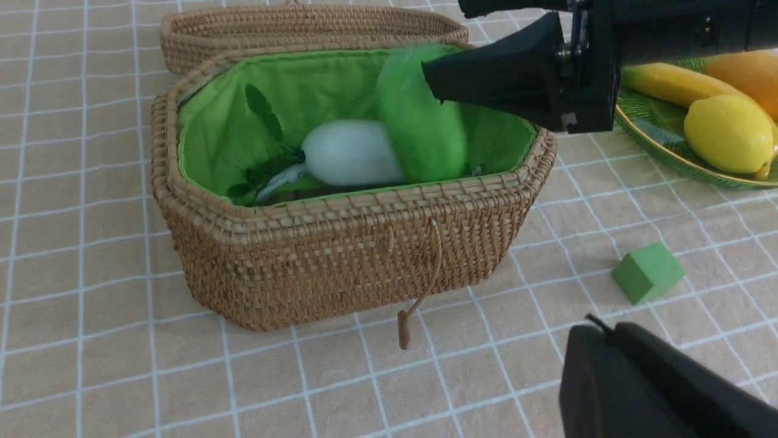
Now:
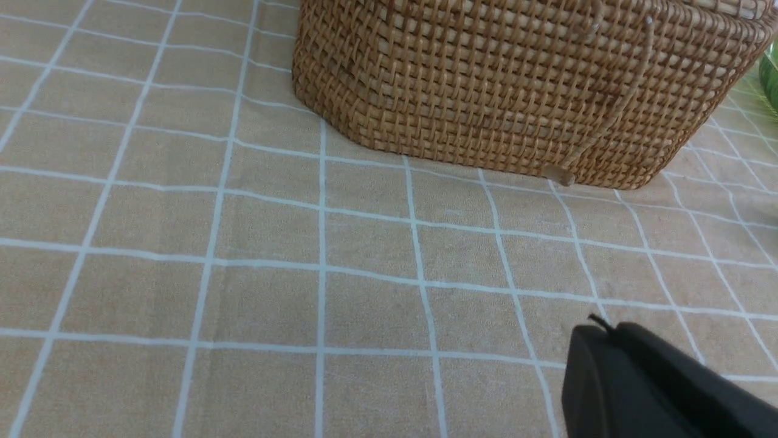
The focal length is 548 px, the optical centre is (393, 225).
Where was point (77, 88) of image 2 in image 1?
[29, 368]
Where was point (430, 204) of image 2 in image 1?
[318, 369]
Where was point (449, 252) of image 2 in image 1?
[336, 412]
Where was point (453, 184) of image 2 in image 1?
[334, 340]
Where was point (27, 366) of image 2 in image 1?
out of view
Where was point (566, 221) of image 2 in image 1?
[426, 343]
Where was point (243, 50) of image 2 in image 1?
[145, 267]
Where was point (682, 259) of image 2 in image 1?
[524, 338]
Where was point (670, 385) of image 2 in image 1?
on the gripper
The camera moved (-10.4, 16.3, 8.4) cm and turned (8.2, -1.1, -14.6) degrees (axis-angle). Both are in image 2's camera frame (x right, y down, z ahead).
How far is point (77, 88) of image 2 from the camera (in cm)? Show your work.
In image 1: (29, 368)
Lens distortion: small
With the camera's turn undone = (29, 368) rotated by (-8.2, 1.1, 14.6) degrees = (-4, 352)
Parallax in y = 352 - 88 = 264 px
Pixels from centre = 352 - 225 = 127 px
Depth = (focal length * move down - pixels from centre * move ahead) / parallax = (548 * 16.3 - 127 * 8.4) / 264 = (8932.4 - 1066.8) / 264 = 7865.6 / 264 = 29.8 cm
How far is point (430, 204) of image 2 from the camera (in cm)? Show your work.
In image 1: (318, 369)
Lens distortion: small
With the camera's turn undone = (318, 369) rotated by (-8.2, 1.1, 14.6) degrees = (280, 431)
Parallax in y = 431 - 204 = 227 px
Pixels from centre = 431 - 225 = 206 px
Depth = (focal length * move down - pixels from centre * move ahead) / parallax = (548 * 16.3 - 206 * 8.4) / 227 = (8932.4 - 1730.4) / 227 = 7202 / 227 = 31.7 cm
